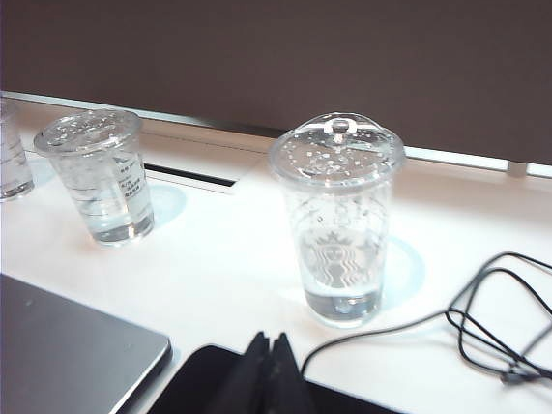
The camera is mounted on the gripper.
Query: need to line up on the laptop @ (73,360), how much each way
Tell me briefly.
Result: Jog 169mm to the left and 197mm down.
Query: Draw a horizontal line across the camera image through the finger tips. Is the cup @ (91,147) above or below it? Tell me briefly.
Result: In the camera image, the cup @ (91,147) is above the finger tips.
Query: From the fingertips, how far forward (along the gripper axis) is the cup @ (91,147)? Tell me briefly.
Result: Roughly 289mm.
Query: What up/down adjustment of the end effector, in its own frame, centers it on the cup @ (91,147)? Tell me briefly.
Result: It's 101mm down.
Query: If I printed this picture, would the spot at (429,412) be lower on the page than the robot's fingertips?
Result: Yes.
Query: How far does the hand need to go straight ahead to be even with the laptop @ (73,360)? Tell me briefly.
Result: Estimated 139mm.
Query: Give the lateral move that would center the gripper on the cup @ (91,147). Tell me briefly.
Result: Should be 199mm to the left.
